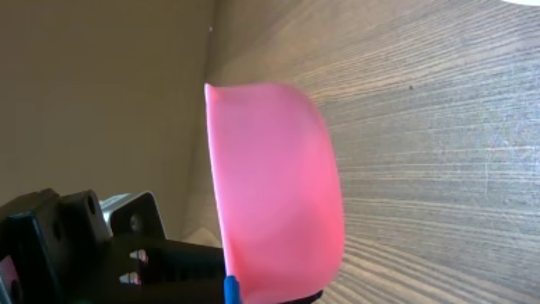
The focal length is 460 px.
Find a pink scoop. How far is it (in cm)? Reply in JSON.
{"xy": [279, 196], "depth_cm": 12.4}
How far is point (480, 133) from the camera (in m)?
0.27
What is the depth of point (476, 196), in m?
0.27
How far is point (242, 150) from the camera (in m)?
0.13
